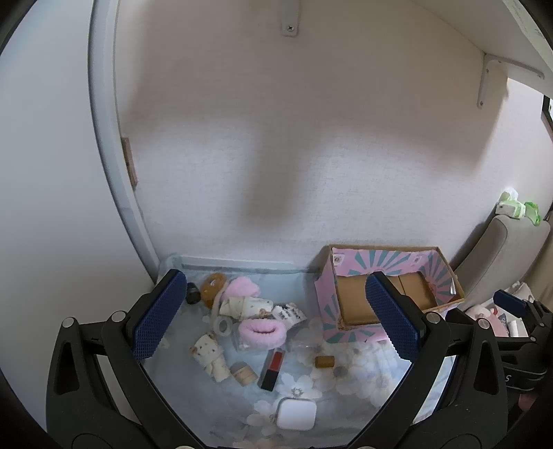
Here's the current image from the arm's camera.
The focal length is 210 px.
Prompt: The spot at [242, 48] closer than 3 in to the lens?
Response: no

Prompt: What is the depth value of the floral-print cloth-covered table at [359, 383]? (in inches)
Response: 10.6 in

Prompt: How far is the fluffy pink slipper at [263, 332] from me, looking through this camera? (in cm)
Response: 30.0 cm

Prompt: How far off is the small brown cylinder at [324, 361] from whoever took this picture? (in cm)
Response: 28.8 cm

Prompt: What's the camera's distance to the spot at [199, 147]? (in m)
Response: 0.265 m

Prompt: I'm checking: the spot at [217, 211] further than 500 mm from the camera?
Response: no

